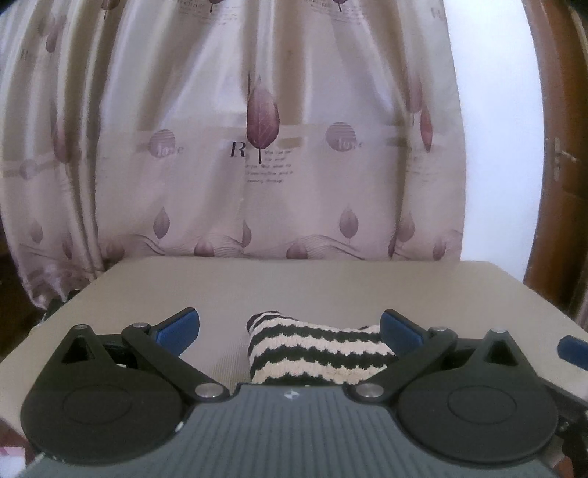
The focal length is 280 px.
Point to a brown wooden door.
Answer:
(562, 184)

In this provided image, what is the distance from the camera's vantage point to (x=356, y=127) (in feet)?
2.06

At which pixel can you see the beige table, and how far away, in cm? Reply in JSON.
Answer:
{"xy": [331, 287], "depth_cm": 57.1}

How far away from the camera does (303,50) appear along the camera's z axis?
535 millimetres

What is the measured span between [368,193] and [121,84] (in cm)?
71.1

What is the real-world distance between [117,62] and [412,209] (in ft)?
2.85

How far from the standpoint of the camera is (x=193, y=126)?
61.1 cm

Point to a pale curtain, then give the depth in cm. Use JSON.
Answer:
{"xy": [257, 147], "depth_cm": 58.5}

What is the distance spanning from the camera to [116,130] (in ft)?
1.80

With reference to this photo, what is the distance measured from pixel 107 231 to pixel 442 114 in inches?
38.07

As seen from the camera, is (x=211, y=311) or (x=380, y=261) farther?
(x=380, y=261)

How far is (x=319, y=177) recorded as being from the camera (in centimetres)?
66.2

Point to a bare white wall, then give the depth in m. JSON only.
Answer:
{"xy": [493, 147], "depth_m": 0.637}

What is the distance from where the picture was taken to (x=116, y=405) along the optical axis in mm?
45

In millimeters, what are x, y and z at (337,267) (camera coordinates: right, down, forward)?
(114, 64, 682)

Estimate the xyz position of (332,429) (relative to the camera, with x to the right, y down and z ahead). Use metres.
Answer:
(0.008, 0.039, 0.046)

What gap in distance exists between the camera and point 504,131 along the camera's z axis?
24.27 inches

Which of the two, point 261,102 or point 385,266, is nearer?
point 261,102

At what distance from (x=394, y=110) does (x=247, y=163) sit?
39.4cm

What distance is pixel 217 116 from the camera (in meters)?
0.60

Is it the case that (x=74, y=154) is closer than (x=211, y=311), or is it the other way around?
(x=211, y=311)
